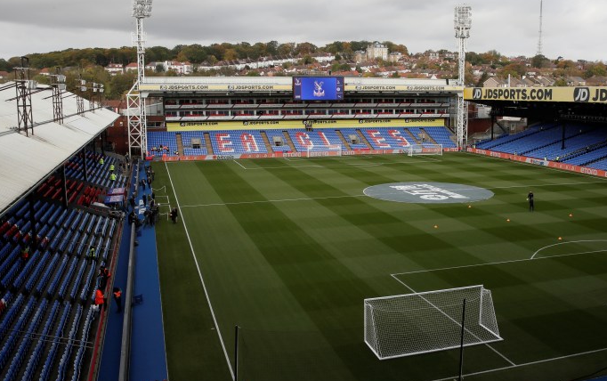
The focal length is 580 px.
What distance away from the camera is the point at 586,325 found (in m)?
17.6

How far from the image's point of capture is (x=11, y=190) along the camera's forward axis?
1920cm

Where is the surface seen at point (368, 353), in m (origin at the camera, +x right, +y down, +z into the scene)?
(1.89, 4.70, 16.62)

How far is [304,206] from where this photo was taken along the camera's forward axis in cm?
3619

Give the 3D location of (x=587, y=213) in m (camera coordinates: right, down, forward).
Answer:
(16.67, 1.33, 32.87)

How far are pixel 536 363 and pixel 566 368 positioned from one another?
2.58 feet

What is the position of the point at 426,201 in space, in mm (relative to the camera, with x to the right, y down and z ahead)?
(7971, 718, 37075)

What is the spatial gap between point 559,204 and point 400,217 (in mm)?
11084

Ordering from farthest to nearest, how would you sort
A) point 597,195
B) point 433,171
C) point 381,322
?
point 433,171
point 597,195
point 381,322

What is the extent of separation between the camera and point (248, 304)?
2027 cm

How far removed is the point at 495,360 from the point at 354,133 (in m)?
57.7

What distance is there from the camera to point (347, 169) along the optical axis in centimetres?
5326

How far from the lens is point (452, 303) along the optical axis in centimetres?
1912

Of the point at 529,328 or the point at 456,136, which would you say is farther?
the point at 456,136

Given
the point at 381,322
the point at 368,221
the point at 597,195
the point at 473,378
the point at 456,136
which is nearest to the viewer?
the point at 473,378

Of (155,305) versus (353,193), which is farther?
(353,193)

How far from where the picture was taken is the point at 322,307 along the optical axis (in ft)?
65.0

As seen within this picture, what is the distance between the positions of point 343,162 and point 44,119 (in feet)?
90.8

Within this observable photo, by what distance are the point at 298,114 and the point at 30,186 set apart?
5436cm

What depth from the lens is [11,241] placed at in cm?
2339

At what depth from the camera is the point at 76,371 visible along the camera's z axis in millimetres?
14804

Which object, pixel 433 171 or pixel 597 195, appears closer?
pixel 597 195

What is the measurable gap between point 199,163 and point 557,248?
39985mm
